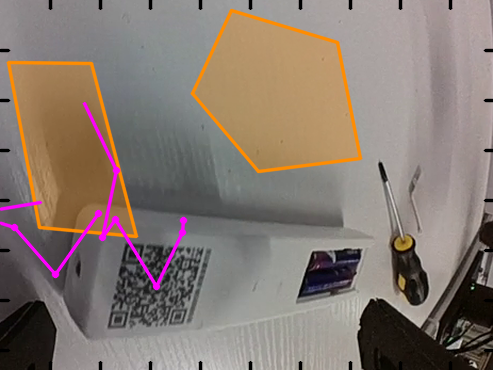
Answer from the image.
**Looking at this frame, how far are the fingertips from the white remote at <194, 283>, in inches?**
0.6in

